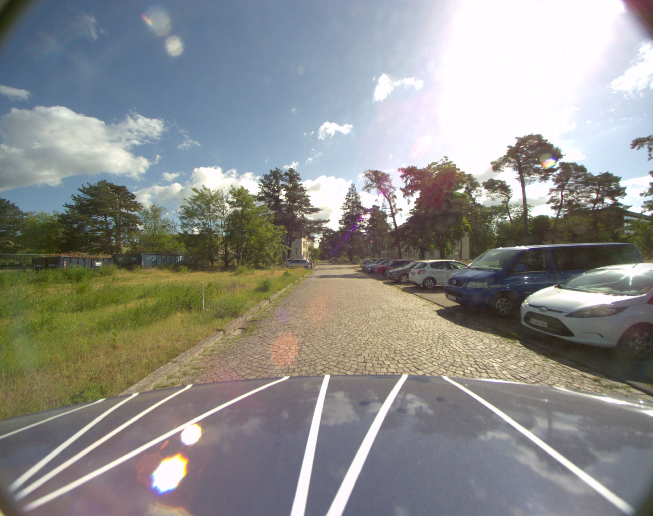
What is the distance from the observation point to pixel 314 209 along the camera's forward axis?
49.0 m

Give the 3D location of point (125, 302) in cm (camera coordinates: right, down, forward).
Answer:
(-642, 132, 728)

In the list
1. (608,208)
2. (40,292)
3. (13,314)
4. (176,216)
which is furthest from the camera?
(608,208)

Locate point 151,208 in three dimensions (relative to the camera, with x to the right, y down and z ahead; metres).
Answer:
(-39.64, -11.66, 51.44)

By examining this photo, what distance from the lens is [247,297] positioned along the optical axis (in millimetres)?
8579

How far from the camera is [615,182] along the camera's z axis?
42.2 meters

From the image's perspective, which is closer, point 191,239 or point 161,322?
point 161,322

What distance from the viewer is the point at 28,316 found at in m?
6.02

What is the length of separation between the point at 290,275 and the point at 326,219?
116 feet

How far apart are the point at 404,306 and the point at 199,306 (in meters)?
6.55

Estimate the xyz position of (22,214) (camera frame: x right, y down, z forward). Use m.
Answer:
(-75.31, -11.33, 56.49)

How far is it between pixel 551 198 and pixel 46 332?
73.3 metres

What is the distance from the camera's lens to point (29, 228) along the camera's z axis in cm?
5332

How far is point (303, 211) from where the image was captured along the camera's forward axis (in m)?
47.1

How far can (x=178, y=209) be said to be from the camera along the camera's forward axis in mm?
26368

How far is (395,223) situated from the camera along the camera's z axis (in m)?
47.5

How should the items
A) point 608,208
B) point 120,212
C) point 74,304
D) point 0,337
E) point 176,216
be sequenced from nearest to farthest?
point 0,337 < point 74,304 < point 176,216 < point 608,208 < point 120,212

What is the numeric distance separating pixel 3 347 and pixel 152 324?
7.22 feet

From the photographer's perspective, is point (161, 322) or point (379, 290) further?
point (379, 290)

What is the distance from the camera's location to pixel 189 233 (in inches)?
1072

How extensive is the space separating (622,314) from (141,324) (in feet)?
29.0

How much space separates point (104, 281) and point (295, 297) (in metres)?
13.4
